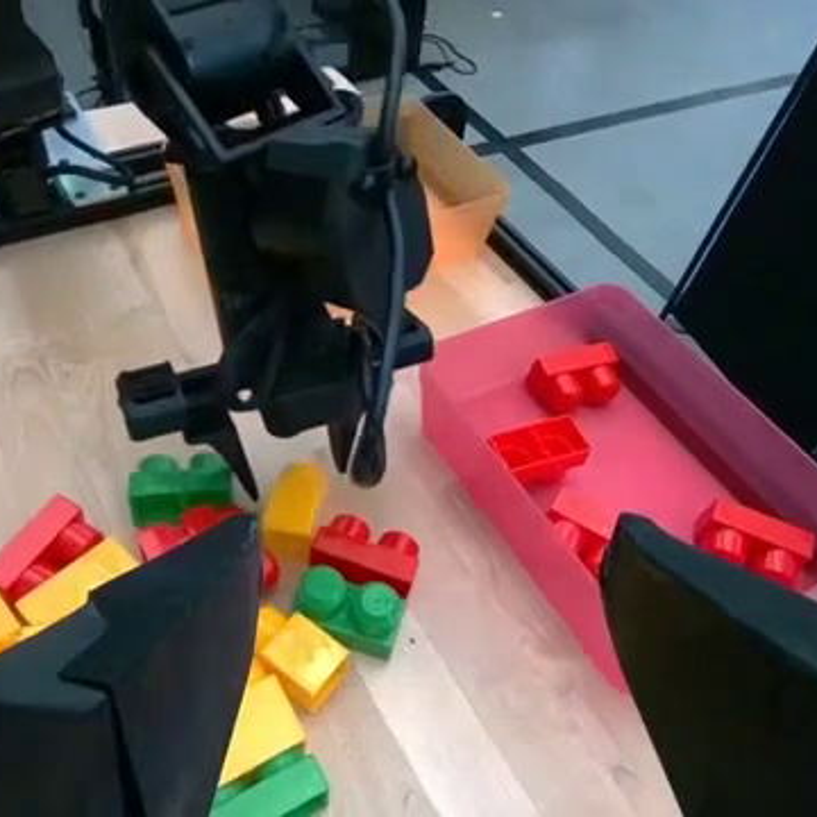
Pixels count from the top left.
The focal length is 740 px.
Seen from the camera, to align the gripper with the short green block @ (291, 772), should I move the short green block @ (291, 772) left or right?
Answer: Right.
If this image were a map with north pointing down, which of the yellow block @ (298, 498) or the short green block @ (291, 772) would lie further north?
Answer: The short green block.
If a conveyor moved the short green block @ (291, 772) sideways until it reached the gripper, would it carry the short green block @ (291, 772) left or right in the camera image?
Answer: Right.
